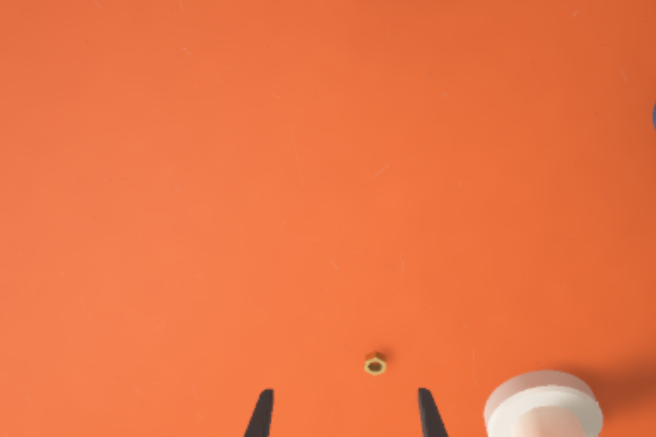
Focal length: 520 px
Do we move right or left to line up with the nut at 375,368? Right.
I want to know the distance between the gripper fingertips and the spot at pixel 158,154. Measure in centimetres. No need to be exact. 25 cm.
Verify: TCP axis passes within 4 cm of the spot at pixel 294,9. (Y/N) N.
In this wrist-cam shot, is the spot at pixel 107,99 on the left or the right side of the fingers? Left.
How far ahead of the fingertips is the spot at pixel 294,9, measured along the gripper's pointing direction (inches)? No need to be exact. 8 in.
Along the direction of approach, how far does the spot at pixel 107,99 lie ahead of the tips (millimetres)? 222 mm.
